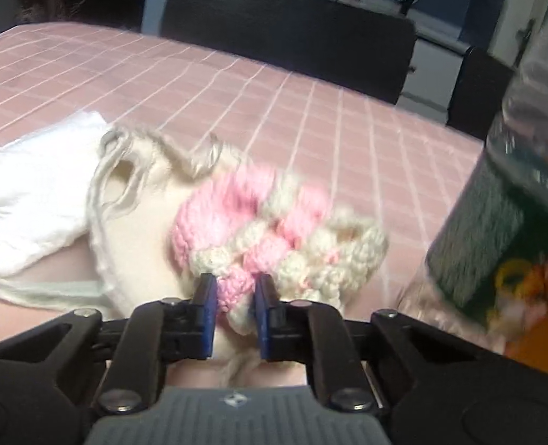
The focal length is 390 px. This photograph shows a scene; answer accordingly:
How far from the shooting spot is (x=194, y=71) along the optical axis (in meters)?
0.46

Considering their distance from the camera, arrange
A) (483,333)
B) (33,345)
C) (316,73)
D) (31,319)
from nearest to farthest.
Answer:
(33,345), (483,333), (31,319), (316,73)

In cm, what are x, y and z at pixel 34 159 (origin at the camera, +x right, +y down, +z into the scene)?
(-12.9, -3.3, 18.4)

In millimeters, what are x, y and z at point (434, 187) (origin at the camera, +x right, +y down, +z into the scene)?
(157, -32, 364)

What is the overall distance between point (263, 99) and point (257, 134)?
0.09m

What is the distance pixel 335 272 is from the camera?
153mm

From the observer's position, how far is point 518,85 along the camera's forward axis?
11.3cm

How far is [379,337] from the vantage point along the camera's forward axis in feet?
0.28

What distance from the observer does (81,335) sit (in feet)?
0.24

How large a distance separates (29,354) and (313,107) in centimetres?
42.3

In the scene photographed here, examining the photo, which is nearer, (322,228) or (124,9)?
(322,228)

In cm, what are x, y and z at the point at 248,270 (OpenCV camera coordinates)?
(-0.9, 1.8, 14.6)

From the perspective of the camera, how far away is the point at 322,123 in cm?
41.4

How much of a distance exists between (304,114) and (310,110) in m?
0.02

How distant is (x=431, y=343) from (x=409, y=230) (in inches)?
8.70

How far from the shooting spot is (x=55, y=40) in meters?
0.46

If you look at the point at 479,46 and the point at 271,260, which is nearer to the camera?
the point at 271,260

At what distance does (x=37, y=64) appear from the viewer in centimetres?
37.7

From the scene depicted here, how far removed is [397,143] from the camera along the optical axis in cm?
42.7

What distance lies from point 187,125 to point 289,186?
0.632 ft

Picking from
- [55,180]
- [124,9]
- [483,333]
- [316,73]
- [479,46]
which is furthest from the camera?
[124,9]

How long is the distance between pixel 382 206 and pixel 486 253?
7.50 inches

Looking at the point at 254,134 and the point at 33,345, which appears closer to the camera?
the point at 33,345
